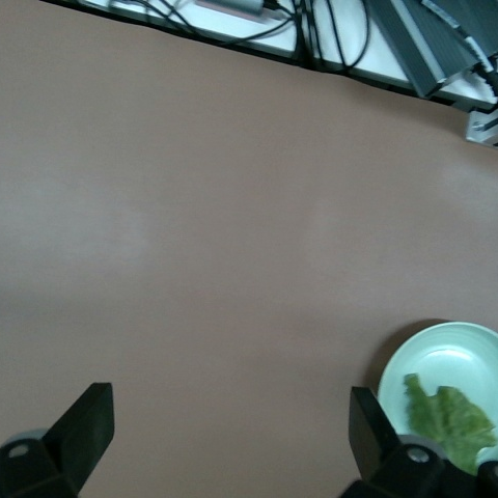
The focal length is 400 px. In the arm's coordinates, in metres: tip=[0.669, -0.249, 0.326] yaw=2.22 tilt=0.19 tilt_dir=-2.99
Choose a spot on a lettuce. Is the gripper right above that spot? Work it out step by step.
Lettuce: at (444, 417)
Where the gripper would land: (225, 326)
Offset right in the image ≈ 0.262 m
Offset up in the image ≈ -0.117 m
Image right, in the arm's axes = (cos(yaw), sin(yaw)) = (cos(2.22), sin(2.22)) = (-0.605, 0.797)
Image up, in the arm's axes = (-sin(yaw), cos(yaw)) = (-0.797, -0.605)
Move = offset right * image right + offset up * image up = 0.262 * (-0.605, 0.797) + (-0.117) * (-0.797, -0.605) = (-0.065, 0.280) m
Goal = tip + move = (0.669, -0.249) + (-0.065, 0.280) = (0.604, 0.031) m
Length of the move = sqrt((-0.065)^2 + 0.280^2) = 0.287 m
Lined up (within 0.02 m)? 0.287 >= 0.02, so no
